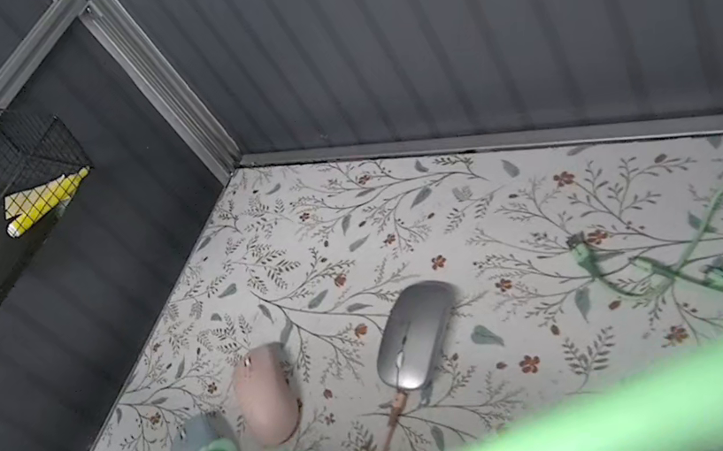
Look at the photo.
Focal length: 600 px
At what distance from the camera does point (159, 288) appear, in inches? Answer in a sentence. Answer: From where the picture was taken, point (159, 288) is about 36.3 inches away.
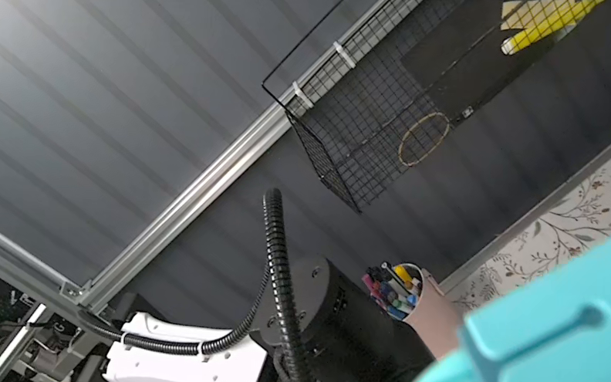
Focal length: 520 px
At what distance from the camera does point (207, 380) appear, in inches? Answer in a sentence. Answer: From where the picture was taken, point (207, 380) is about 16.2 inches away.
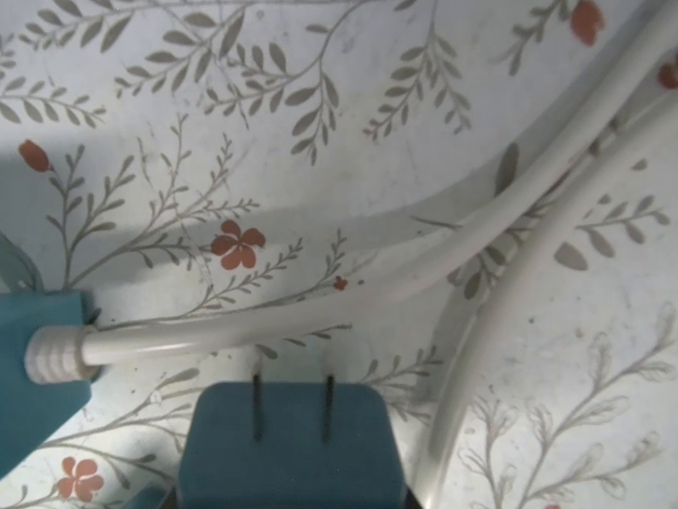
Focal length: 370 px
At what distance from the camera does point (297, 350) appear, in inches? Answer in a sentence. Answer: From where the picture was taken, point (297, 350) is about 4.4 inches away.
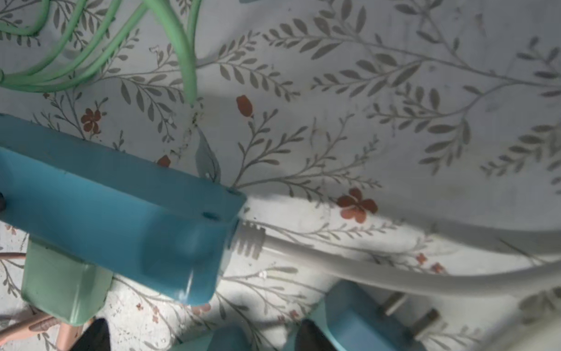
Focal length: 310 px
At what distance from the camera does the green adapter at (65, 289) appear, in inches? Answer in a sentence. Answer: From where the picture was taken, the green adapter at (65, 289) is about 5.2 inches away.
